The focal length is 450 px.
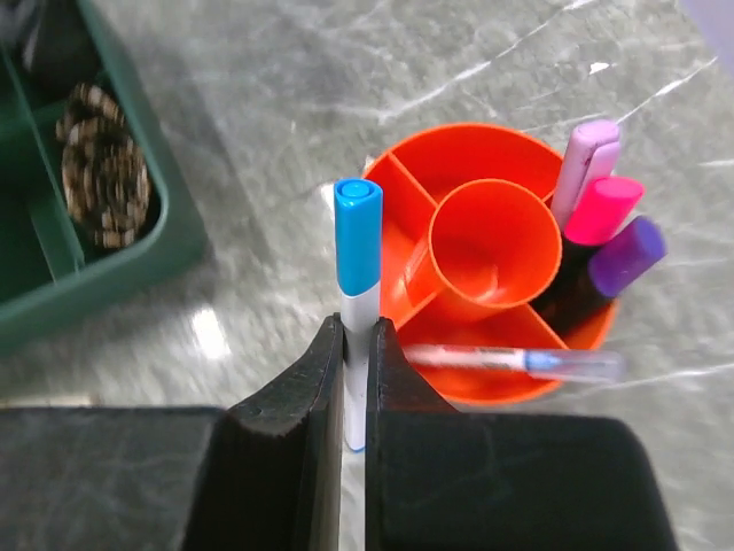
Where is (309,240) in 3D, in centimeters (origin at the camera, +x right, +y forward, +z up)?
(-4.9, 33.1, 2.4)

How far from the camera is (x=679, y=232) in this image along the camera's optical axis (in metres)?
0.330

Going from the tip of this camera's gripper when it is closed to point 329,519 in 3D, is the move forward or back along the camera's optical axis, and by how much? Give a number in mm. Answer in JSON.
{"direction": "back", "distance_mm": 74}

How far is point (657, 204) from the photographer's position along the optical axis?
1.097 ft

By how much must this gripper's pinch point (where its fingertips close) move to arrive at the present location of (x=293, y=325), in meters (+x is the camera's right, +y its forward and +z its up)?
(-0.053, 0.171, -0.019)

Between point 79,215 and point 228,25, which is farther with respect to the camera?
point 228,25

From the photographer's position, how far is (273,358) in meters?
0.315

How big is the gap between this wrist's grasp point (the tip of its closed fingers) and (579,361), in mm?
121

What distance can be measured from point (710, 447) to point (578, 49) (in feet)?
1.015

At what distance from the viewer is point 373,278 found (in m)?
0.124

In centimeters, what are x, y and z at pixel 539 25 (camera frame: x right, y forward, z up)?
(13.4, 36.4, 20.1)

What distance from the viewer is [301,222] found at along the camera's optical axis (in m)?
0.334

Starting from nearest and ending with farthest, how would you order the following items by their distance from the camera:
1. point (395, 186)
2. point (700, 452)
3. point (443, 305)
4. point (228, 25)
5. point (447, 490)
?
point (447, 490)
point (443, 305)
point (395, 186)
point (700, 452)
point (228, 25)

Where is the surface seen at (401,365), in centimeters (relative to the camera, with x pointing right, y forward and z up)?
(0.6, 10.1, -2.1)

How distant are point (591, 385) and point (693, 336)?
3.25 inches

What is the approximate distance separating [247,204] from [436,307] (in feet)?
0.589

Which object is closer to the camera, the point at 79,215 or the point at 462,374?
the point at 462,374

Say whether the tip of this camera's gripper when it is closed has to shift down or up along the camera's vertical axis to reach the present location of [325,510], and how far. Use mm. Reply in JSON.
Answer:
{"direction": "down", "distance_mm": 18}

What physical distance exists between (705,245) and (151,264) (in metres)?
0.385

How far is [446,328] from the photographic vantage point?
26.0cm

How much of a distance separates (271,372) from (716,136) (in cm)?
38.0

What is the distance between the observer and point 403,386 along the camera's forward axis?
0.291ft

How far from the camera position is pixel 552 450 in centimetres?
3.2

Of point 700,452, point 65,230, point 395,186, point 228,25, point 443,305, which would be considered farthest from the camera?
point 228,25

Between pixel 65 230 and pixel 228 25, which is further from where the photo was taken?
pixel 228 25

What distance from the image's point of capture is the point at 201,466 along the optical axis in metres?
0.032

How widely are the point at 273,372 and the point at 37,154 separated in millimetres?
219
